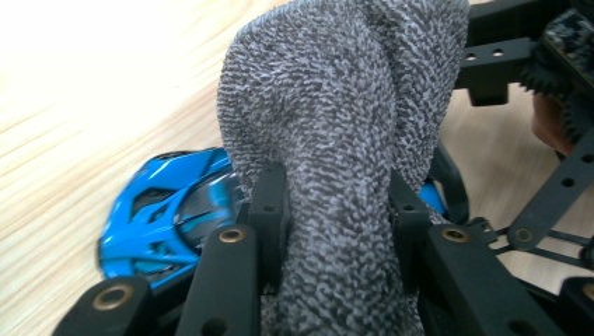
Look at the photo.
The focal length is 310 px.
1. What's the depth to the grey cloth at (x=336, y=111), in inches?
Estimated at 3.0 in.
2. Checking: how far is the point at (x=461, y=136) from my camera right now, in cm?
19.1 cm or so.
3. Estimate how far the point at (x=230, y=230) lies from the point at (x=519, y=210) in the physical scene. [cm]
I get 17.1 cm.
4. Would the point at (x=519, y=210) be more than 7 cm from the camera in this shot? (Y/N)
Y.
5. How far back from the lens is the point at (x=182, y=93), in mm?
Somewhere near 181 mm.
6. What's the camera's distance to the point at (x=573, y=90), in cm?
Depth: 11.6 cm.
